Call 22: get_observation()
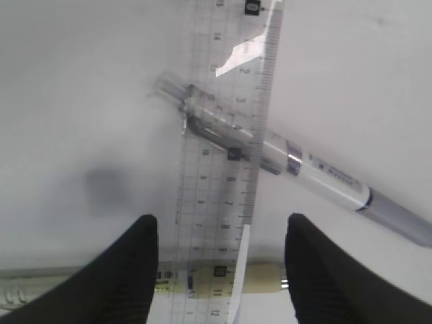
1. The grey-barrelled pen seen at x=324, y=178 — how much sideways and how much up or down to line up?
I'd say 39 mm to the right and 17 mm up.
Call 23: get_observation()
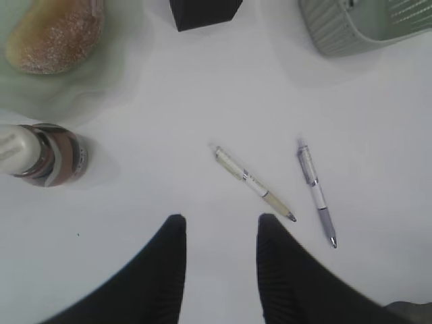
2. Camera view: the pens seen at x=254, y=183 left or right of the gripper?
Should be right.
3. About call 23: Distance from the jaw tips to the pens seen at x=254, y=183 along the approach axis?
That'd be 268 mm.
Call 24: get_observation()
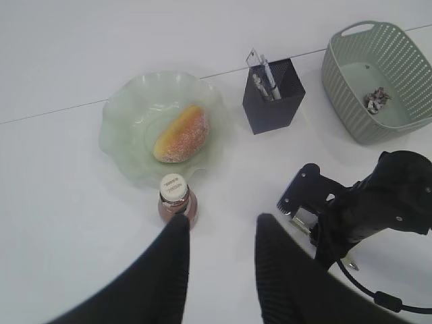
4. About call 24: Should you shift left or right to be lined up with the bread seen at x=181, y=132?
The answer is left.
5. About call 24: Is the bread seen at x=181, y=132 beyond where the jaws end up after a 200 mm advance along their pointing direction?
Yes.
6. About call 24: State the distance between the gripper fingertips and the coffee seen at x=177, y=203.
291 mm in a straight line.
